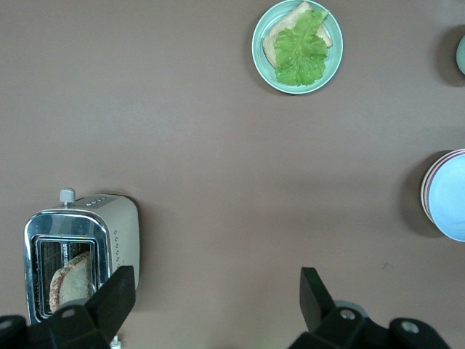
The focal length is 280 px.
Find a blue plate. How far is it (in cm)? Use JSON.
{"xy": [452, 198], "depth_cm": 65.3}
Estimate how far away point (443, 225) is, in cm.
64.1
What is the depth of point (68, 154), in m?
0.643
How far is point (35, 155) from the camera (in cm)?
64.1
